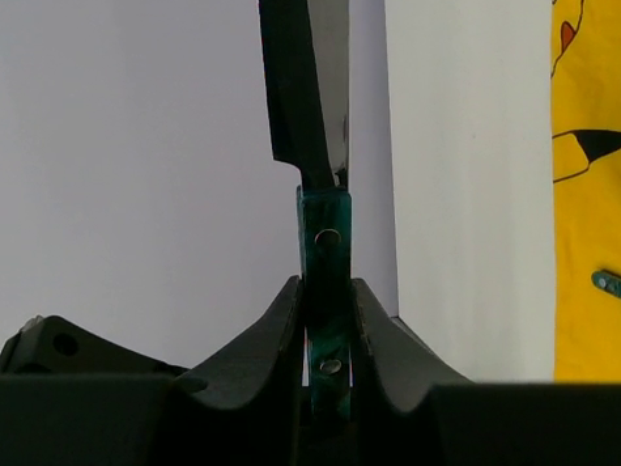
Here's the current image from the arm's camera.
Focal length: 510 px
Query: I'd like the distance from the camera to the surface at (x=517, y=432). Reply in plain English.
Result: Maybe 3.1 cm.
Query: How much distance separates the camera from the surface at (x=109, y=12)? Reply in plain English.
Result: The surface at (x=109, y=12) sits about 64.1 cm away.
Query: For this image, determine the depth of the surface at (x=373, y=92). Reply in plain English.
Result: Approximately 72.7 cm.
